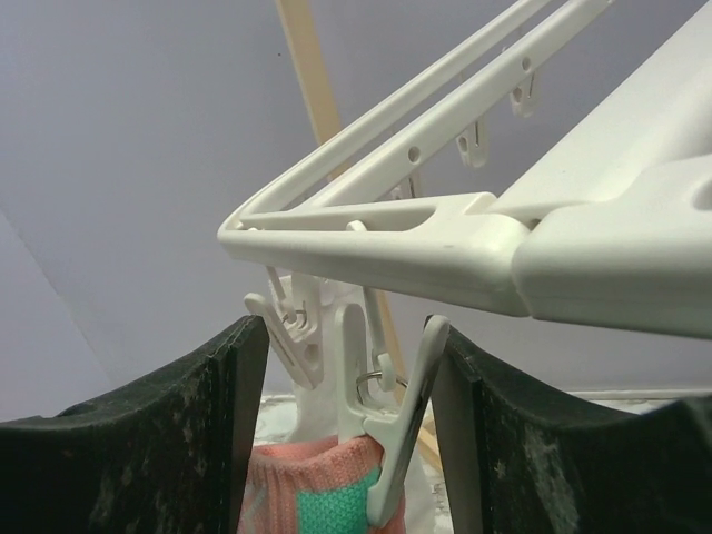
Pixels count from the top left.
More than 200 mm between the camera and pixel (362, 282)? No
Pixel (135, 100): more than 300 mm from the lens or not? Yes
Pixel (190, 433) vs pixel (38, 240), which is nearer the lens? Pixel (190, 433)
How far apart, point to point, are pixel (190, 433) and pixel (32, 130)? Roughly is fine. Approximately 715 mm
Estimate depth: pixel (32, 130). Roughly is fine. Approximately 608 mm
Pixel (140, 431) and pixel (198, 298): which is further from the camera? Pixel (198, 298)
